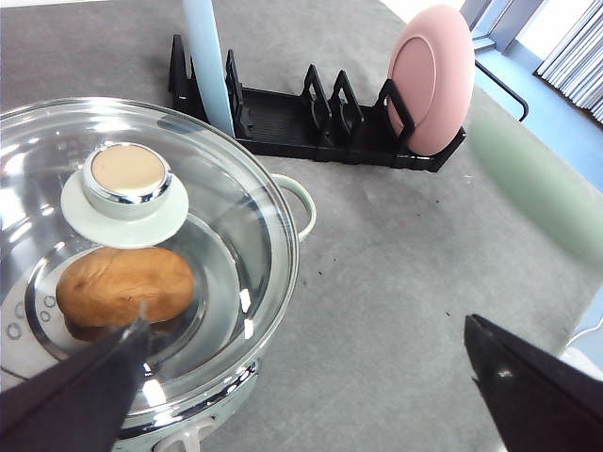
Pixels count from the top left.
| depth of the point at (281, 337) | 43 centimeters. |
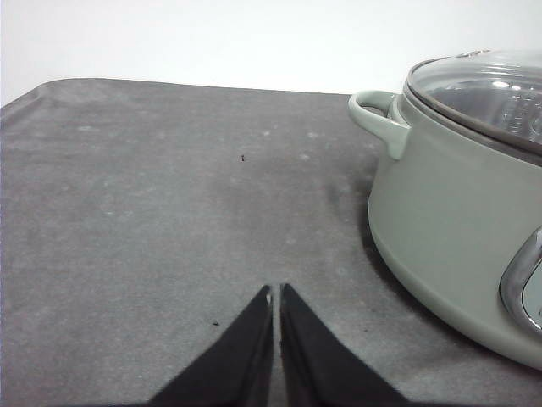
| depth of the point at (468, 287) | 22 centimeters. |
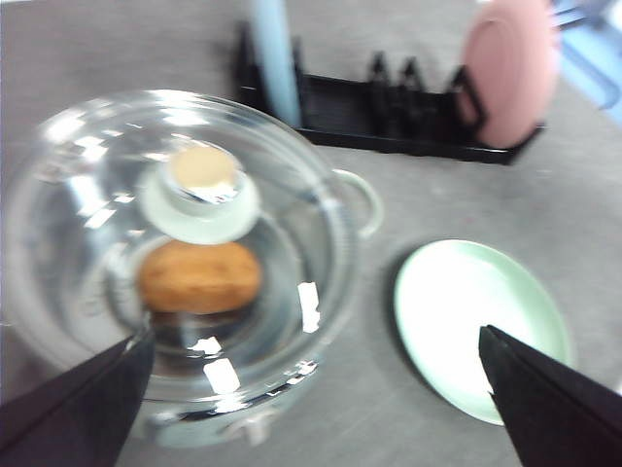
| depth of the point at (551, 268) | 57 centimeters. |
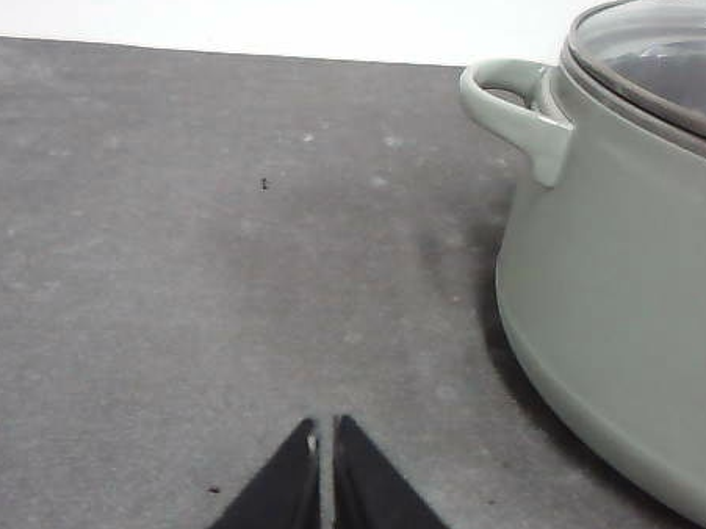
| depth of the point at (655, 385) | 23 centimeters. |
